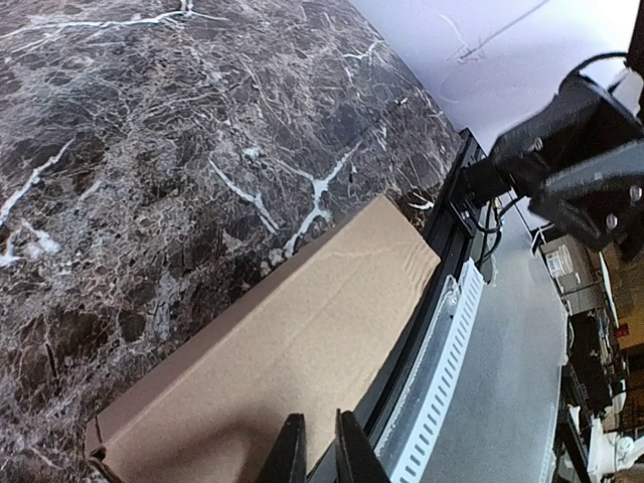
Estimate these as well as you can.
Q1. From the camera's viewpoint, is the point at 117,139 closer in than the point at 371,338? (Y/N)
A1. N.

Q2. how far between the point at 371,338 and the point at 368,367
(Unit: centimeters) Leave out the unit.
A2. 1.3

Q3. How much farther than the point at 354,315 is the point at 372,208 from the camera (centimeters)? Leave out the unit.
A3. 3.8

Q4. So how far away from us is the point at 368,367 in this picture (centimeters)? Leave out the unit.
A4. 13.0

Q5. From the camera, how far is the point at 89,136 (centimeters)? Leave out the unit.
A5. 17.9

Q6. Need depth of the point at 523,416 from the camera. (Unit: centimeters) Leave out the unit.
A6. 39.5

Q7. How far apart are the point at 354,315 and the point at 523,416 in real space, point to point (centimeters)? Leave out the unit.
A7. 44.6

